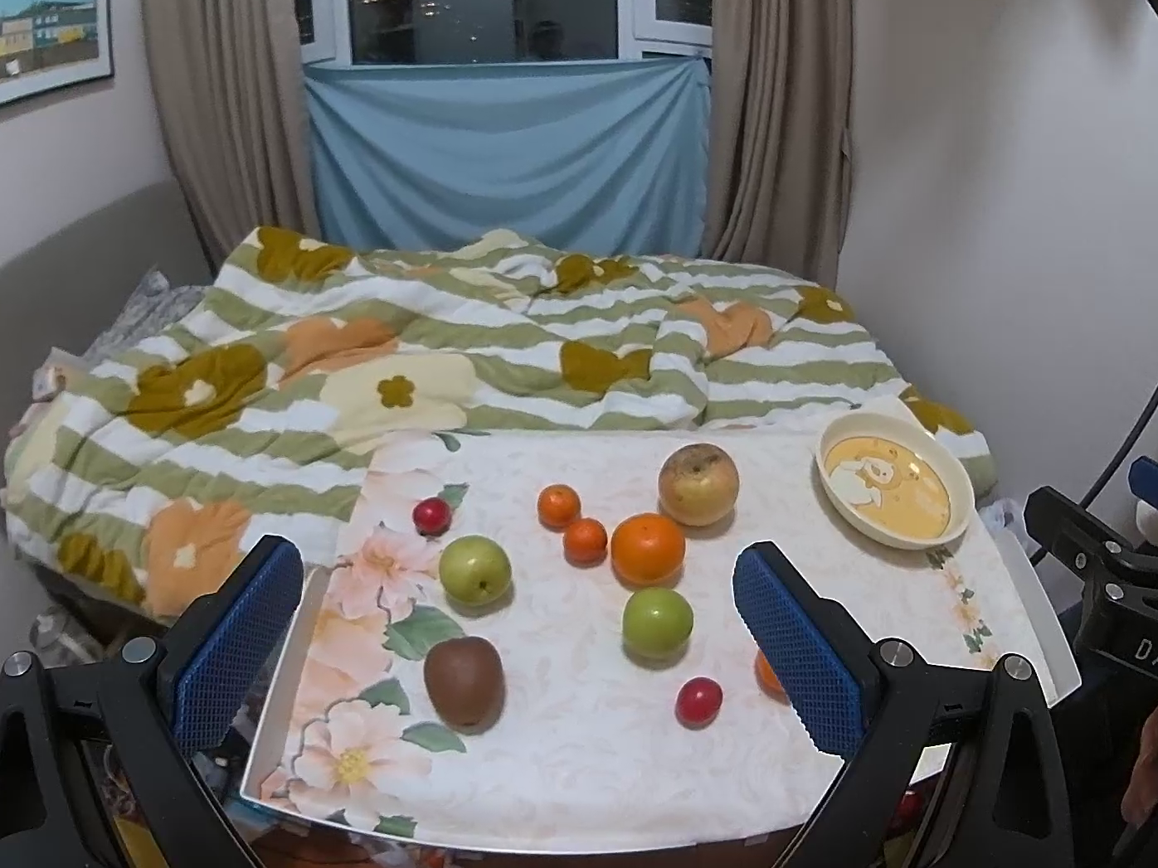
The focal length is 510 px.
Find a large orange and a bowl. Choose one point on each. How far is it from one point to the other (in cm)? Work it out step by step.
Large orange: at (646, 545), depth ≈ 36.7 cm
Bowl: at (899, 488), depth ≈ 43.0 cm
Offset across the image ≈ 30.9 cm
Depth offset = 43.0 − 36.7 = 6.3 cm
Distance = √(offset across the image² + depth offset²) = √(30.9² + 6.3²) = 31.5 cm
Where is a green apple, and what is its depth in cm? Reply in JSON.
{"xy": [475, 567], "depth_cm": 35.6}
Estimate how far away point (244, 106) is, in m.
1.181
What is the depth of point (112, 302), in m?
1.029
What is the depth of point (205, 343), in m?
0.977
